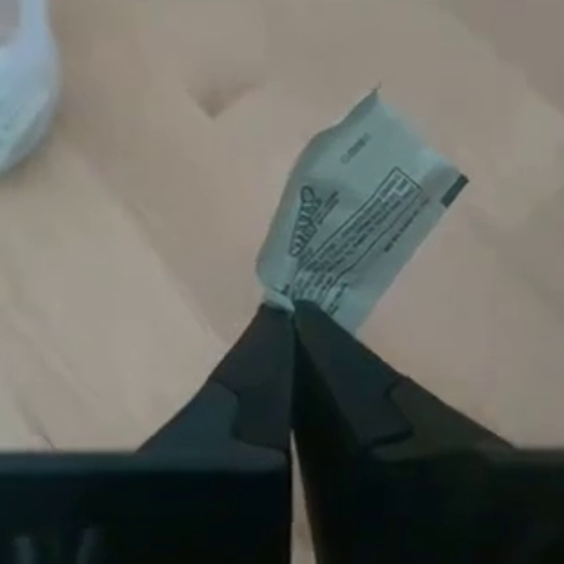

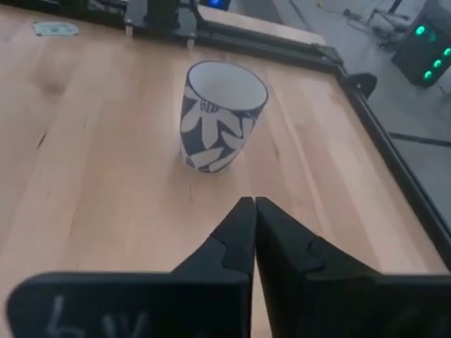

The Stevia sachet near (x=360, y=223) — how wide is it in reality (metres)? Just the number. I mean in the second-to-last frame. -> 0.027
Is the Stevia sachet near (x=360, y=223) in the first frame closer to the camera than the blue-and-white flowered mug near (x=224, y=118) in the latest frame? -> Yes.
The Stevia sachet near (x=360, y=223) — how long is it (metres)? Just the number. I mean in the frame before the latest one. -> 0.041
